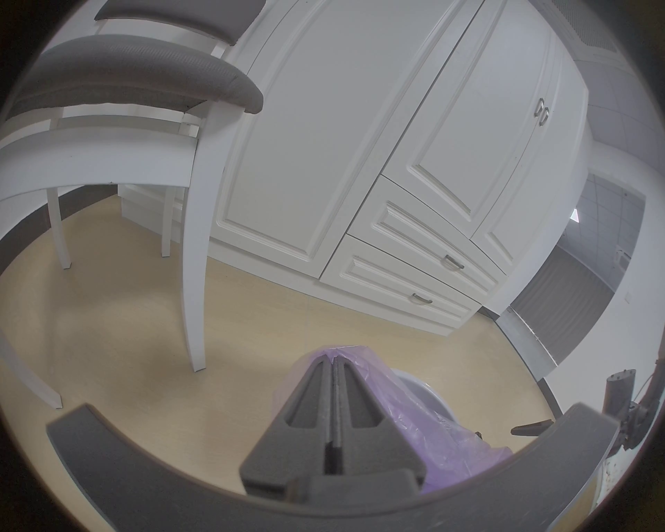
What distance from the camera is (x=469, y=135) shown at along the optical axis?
0.347m

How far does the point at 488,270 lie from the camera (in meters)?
0.601

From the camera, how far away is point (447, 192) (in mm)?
438

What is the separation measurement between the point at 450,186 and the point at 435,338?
2.316 feet

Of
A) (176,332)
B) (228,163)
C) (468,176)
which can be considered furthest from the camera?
(468,176)

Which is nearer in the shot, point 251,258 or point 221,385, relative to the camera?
point 221,385

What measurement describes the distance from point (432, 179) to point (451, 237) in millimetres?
205

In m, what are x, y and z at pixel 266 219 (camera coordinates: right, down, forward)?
(-0.180, -0.129, 0.465)

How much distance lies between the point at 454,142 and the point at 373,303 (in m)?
0.586

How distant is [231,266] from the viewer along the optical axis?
0.549m

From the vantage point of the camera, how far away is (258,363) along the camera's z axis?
0.355 m

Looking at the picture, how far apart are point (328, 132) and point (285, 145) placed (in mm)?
103

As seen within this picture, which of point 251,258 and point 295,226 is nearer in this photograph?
point 295,226

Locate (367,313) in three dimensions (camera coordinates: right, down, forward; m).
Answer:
(0.140, 0.184, 0.692)

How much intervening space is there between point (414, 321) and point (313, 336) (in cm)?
49.3

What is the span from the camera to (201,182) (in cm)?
11.5

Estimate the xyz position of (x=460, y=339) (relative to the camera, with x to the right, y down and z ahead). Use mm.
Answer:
(786, 448, 907)

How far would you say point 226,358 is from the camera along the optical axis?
324 millimetres

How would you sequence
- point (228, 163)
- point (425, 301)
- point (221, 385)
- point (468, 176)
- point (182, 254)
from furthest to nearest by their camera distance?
point (425, 301) > point (468, 176) > point (228, 163) > point (221, 385) > point (182, 254)

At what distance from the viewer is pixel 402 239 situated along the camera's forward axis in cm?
51.3

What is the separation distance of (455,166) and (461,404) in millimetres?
821

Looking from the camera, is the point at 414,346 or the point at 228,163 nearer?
the point at 228,163

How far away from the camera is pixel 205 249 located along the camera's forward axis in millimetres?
154
